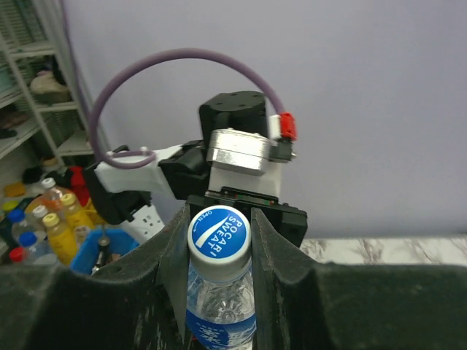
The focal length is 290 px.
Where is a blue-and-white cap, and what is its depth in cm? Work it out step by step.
Pixel: (220, 233)
Endpoints: (219, 205), (219, 281)
Apparent size = 281 − 205 = 76 px
Actual size ≈ 3.3 cm
Depth = focal length × actual size / apparent size = 290 × 3.3 / 76 = 12.6 cm
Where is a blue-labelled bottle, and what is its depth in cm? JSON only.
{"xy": [221, 320], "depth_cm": 14.7}
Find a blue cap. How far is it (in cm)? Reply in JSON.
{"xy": [28, 238], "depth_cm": 64.3}
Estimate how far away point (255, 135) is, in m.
0.196
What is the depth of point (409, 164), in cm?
72.2
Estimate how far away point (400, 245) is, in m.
0.794
